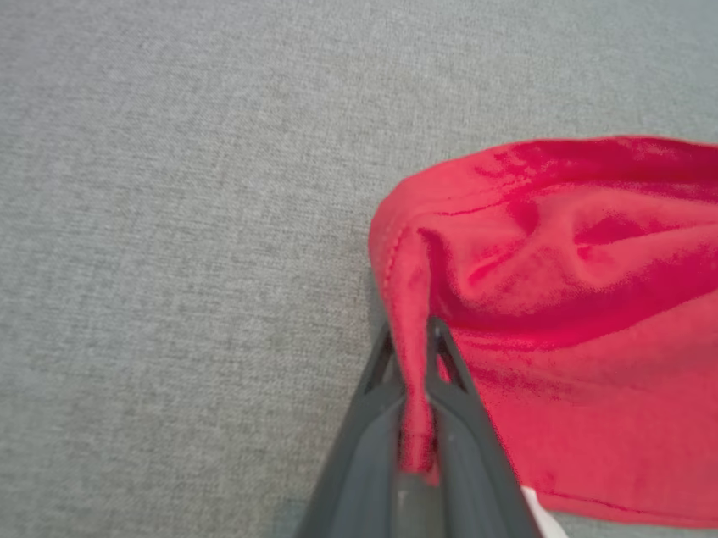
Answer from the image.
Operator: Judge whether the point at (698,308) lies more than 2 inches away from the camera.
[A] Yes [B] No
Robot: [A]
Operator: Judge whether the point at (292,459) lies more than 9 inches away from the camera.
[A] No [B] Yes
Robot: [A]
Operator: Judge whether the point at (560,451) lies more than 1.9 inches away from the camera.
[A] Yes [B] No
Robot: [A]
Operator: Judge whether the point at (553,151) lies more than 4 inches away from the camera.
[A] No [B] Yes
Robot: [B]
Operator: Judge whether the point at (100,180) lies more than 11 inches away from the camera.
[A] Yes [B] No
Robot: [B]
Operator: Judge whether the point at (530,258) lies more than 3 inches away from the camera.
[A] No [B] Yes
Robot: [B]
